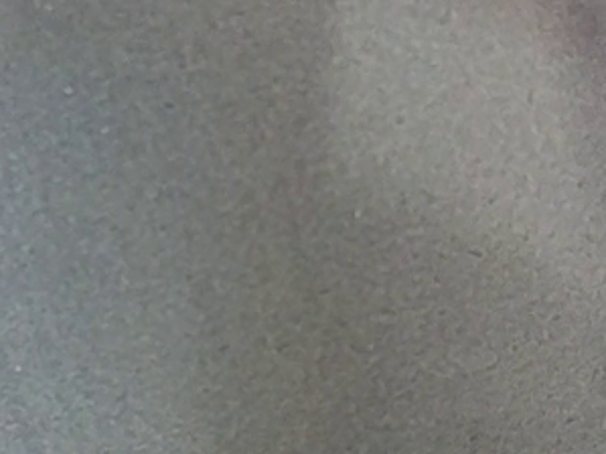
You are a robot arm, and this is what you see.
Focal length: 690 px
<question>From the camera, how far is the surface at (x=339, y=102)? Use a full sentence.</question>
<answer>By my estimate, the surface at (x=339, y=102) is 7.3 cm from the camera.</answer>
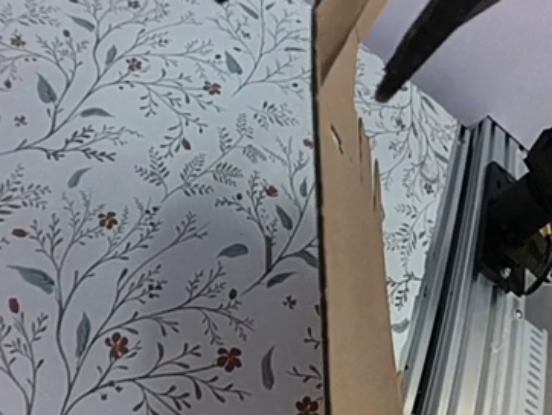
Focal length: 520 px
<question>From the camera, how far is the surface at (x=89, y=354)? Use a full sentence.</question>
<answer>By my estimate, the surface at (x=89, y=354) is 28.8 cm from the camera.</answer>
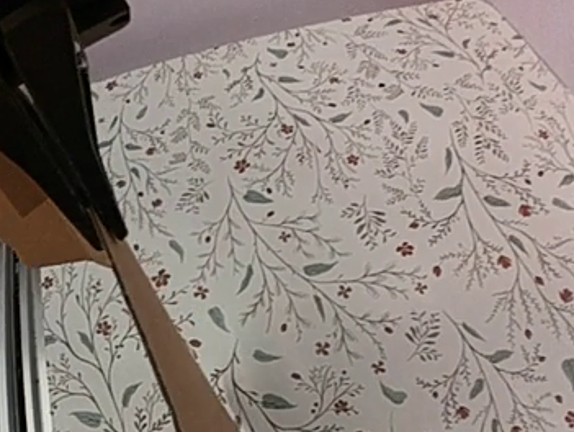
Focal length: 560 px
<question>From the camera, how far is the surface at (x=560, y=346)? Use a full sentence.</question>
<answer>By my estimate, the surface at (x=560, y=346) is 49.0 cm from the camera.</answer>
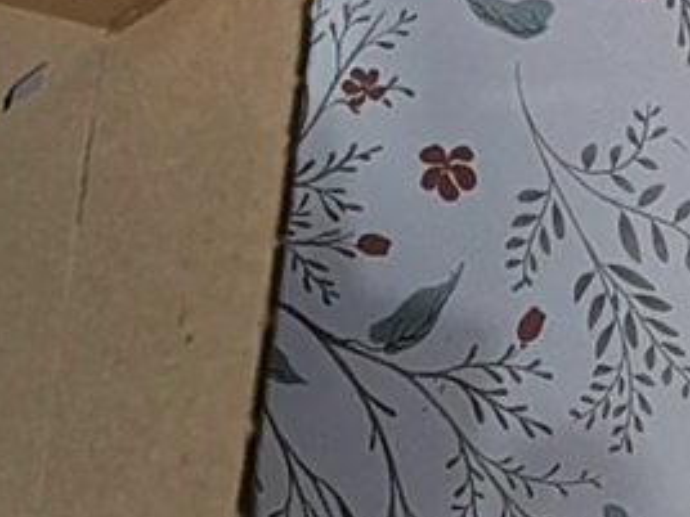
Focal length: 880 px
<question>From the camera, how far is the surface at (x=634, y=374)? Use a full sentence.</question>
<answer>By my estimate, the surface at (x=634, y=374) is 21.9 cm from the camera.</answer>
